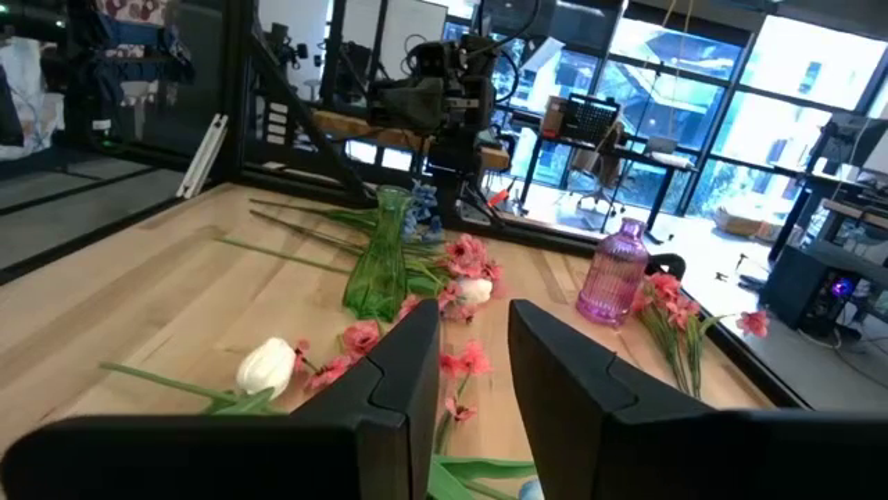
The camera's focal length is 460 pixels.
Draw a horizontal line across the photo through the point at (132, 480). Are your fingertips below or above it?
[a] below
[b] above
b
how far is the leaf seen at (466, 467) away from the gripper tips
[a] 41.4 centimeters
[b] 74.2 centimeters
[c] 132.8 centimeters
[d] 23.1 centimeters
d
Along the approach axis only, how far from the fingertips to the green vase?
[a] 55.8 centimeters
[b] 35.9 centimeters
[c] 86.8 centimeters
b
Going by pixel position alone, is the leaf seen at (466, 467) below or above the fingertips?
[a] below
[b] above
a
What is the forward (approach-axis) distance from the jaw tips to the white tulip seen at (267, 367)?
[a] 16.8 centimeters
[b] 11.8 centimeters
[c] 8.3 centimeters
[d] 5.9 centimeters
a
